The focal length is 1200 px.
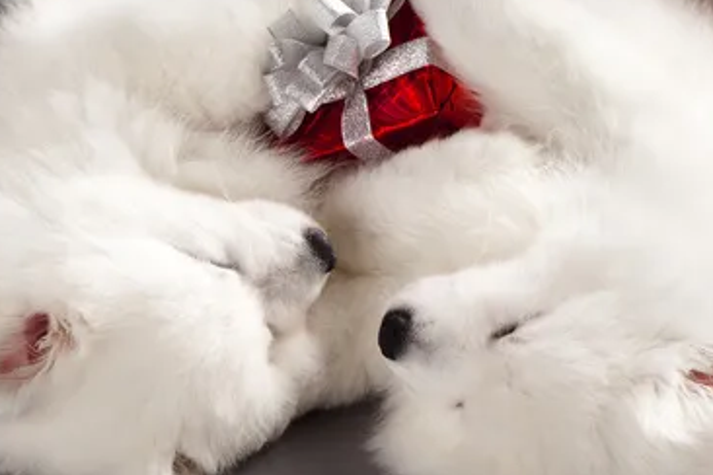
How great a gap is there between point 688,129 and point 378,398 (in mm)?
704

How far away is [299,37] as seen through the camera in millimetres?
2241

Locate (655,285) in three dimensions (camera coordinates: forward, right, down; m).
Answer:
(1.74, 0.43, 0.07)

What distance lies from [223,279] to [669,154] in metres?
0.74

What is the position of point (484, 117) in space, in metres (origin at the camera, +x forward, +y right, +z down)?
(2.18, 0.23, -0.22)

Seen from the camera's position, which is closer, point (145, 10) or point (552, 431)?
point (552, 431)

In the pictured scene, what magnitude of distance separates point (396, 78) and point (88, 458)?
0.86 meters

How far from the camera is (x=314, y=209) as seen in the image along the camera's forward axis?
7.39ft

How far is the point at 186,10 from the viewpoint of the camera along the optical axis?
2257 mm

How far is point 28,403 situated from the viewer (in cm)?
176

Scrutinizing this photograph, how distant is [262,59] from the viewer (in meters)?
2.25

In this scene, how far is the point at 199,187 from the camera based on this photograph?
2136 millimetres

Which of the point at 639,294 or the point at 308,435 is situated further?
the point at 308,435

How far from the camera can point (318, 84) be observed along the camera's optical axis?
2157 mm

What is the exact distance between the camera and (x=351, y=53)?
2.15 m

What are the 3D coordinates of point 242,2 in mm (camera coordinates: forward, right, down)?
(2285, -216, -446)

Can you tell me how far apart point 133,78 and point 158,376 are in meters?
0.66

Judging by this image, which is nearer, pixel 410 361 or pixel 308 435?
pixel 410 361

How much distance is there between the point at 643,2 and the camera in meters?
2.25

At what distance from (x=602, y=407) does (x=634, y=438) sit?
0.06m

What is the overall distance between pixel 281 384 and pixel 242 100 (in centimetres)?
59
